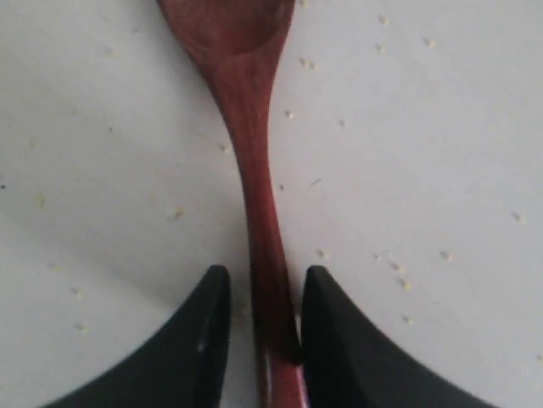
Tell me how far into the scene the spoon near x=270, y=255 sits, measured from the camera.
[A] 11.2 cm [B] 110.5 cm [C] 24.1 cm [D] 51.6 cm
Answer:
A
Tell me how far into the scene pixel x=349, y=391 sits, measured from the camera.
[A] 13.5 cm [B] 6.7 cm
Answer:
B
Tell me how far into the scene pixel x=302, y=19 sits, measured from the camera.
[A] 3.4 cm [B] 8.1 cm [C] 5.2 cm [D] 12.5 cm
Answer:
D
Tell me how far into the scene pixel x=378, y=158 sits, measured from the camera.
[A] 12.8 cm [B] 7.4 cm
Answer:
A
